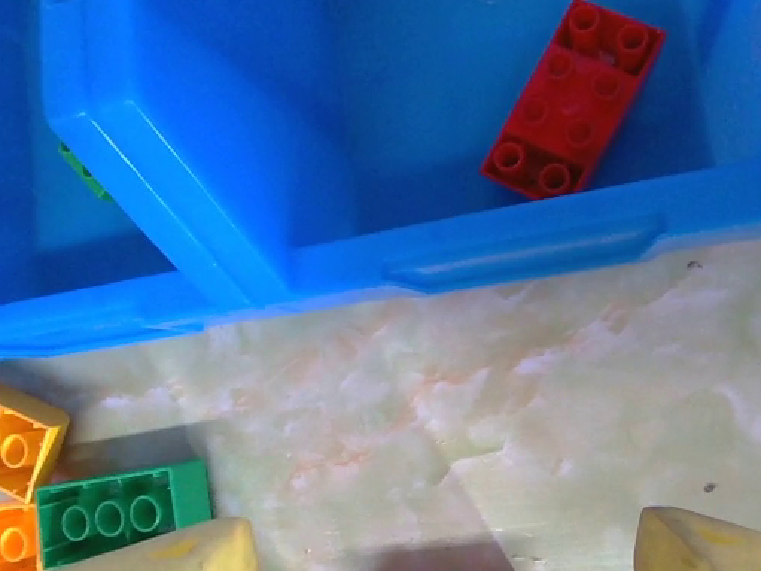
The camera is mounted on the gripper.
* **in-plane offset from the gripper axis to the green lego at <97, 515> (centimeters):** 12.9 left; 8.8 down
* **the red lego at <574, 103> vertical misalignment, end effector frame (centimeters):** 5.6 up
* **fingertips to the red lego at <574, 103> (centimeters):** 14.1
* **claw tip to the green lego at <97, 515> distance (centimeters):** 18.3
